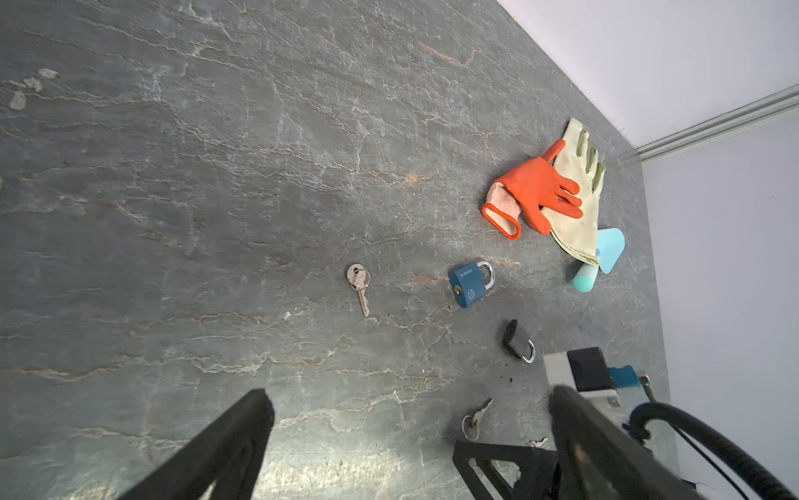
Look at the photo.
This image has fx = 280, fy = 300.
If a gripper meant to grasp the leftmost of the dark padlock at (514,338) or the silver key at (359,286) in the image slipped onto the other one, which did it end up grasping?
the dark padlock
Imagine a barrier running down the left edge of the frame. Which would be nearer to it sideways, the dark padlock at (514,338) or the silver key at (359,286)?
the silver key
